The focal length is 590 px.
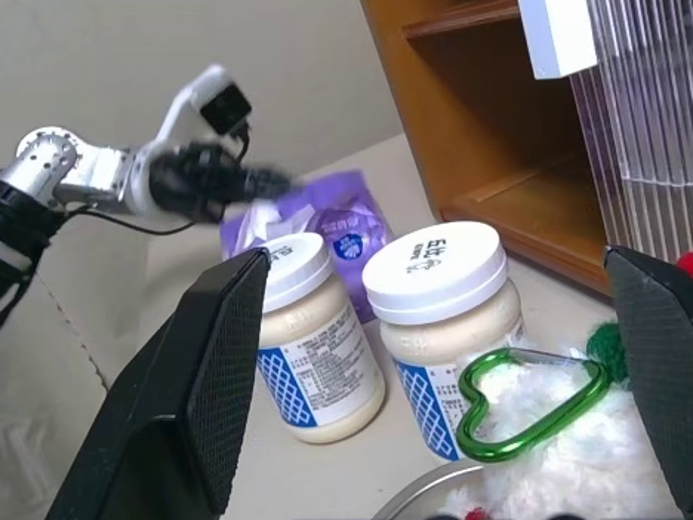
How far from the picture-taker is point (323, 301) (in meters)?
0.270

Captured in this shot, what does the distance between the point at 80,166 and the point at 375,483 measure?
1.144 feet

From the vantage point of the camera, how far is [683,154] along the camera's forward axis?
207 mm

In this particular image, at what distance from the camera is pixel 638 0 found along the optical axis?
19.5cm

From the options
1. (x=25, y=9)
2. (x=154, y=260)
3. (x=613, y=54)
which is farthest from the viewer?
(x=25, y=9)

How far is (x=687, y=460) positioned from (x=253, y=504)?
0.240m

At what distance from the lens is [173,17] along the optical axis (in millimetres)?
895

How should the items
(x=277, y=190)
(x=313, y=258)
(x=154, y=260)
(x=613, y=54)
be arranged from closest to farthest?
(x=613, y=54)
(x=313, y=258)
(x=277, y=190)
(x=154, y=260)

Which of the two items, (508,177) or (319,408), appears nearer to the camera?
(319,408)

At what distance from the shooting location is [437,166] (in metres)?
0.433

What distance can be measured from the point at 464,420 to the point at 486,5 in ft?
0.790

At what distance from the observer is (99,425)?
0.228 ft

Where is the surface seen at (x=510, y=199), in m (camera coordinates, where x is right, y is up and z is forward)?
(0.120, 0.044, 0.418)

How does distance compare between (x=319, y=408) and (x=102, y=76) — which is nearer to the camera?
(x=319, y=408)

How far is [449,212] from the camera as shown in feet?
1.437

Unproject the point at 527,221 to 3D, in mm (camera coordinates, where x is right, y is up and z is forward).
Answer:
(119, 25, 374)

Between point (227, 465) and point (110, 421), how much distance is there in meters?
0.019

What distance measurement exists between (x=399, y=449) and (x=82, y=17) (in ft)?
2.847

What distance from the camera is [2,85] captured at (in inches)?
35.16

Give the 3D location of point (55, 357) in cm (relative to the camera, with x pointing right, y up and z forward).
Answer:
(-49.2, -16.6, 102.1)

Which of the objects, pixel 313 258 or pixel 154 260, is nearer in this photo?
pixel 313 258

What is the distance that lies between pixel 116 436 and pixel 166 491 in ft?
0.035

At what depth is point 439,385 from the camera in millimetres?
224
